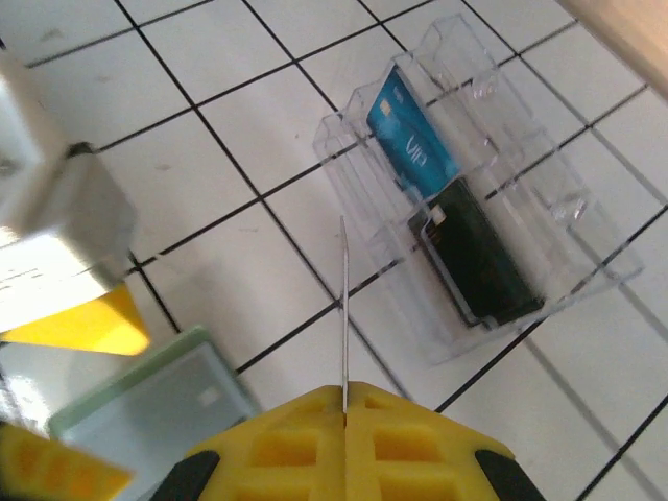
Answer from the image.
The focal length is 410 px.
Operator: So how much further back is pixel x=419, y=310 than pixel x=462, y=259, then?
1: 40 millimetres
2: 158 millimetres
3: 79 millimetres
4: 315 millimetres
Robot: 1: 40 millimetres
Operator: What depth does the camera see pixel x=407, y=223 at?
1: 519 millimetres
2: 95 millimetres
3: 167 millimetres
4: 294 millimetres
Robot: 4: 294 millimetres
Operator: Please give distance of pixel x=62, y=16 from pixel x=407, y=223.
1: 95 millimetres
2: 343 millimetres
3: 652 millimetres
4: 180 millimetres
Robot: 2: 343 millimetres
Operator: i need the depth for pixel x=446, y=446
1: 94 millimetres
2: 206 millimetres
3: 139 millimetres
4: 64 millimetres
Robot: 4: 64 millimetres
